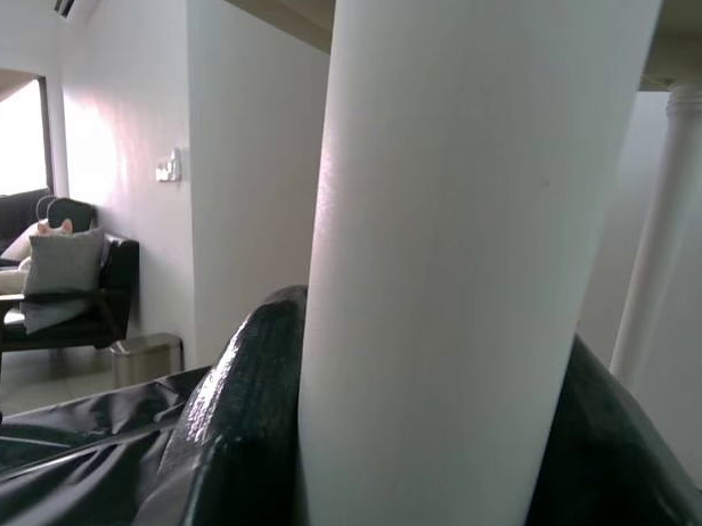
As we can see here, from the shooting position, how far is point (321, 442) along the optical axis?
0.190 feet

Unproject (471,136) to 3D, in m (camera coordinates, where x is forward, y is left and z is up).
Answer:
(0.061, -0.016, 0.017)

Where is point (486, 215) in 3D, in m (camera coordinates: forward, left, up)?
(0.062, -0.018, 0.006)

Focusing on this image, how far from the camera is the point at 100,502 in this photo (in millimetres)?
420

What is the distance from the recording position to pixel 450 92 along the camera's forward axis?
0.201 ft

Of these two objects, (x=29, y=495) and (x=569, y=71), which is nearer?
(x=569, y=71)

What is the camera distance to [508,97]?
0.199 feet

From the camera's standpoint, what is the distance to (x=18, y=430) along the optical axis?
0.52m

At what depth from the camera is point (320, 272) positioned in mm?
61

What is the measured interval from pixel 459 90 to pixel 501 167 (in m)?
0.01

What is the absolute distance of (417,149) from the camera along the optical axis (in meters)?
0.06

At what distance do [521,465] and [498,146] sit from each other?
0.04 meters

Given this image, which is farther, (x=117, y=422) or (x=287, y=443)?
(x=117, y=422)

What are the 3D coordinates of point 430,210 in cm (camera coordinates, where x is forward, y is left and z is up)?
(6.2, -1.1, 0.7)

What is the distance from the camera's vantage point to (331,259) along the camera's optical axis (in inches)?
2.37

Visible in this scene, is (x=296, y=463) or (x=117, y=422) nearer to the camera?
(x=296, y=463)

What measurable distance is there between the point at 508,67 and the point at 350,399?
0.05 metres

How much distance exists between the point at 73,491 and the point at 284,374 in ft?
1.60

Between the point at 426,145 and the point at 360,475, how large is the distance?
0.04 metres

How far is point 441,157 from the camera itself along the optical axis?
0.204ft
